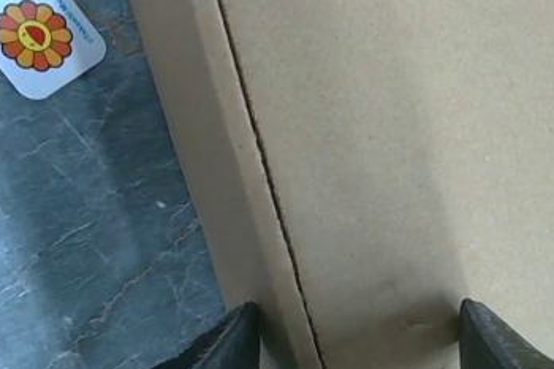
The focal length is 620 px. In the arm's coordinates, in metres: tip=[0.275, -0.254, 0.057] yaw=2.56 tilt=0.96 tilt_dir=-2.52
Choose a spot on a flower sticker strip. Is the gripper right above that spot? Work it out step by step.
Flower sticker strip: pixel (8, 10)
Spot straight below the gripper: (358, 318)
Offset right in the picture ≈ -0.075 m
Offset up in the picture ≈ 0.076 m
Picture right, in the arm's axes = (cos(yaw), sin(yaw)) = (cos(2.56), sin(2.56)) = (-0.836, 0.549)
Picture up, in the arm's axes = (-sin(yaw), cos(yaw)) = (-0.549, -0.836)
Move = offset right * picture right + offset up * picture up = -0.075 * (-0.836, 0.549) + 0.076 * (-0.549, -0.836) = (0.021, -0.105) m
Goal = tip + move = (0.275, -0.254) + (0.021, -0.105) = (0.296, -0.359) m
Length of the move = sqrt(0.021^2 + (-0.105)^2) = 0.107 m
Lined up (within 0.02 m)? 0.107 >= 0.02, so no
